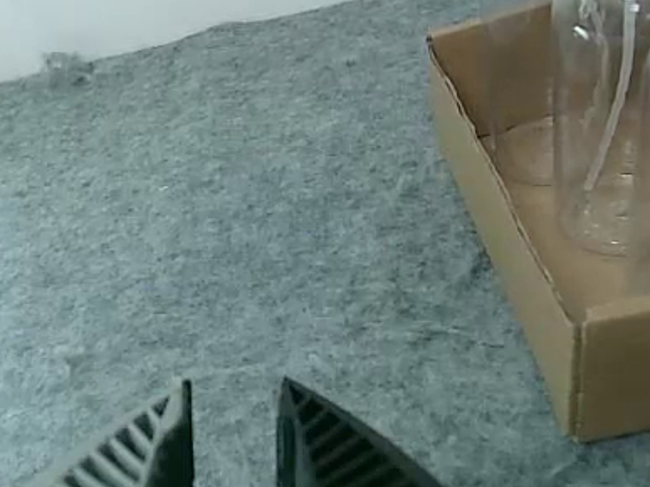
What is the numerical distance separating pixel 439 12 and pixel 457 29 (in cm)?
15.9

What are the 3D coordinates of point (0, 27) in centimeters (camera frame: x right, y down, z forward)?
(-23.9, -15.9, 55.1)

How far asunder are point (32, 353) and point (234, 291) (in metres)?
0.10

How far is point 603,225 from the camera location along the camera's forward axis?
303 millimetres

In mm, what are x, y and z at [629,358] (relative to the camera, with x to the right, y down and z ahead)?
(83, 32, 212)

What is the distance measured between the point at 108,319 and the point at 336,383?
12.2 centimetres

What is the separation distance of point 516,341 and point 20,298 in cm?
24.3

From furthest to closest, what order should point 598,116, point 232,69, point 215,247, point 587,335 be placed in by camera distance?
point 232,69 → point 215,247 → point 598,116 → point 587,335

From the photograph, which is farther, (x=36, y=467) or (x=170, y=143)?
(x=170, y=143)

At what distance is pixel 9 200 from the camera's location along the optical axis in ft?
1.47

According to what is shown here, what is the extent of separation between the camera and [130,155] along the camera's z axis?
0.45 metres

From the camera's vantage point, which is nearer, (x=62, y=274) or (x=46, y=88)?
(x=62, y=274)

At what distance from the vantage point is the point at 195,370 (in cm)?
30.9

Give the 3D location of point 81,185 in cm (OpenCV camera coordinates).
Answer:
(-14.3, -3.4, 43.9)

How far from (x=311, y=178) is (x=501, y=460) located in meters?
0.18

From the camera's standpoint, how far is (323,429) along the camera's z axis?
4.71 inches

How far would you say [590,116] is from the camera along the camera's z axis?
26.6cm

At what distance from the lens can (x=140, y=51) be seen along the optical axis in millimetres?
553

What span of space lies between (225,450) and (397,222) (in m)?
0.13

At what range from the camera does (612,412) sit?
230mm

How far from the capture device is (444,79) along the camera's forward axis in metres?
0.33

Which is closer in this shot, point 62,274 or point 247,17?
point 62,274

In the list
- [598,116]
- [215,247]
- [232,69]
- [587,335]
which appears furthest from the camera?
[232,69]
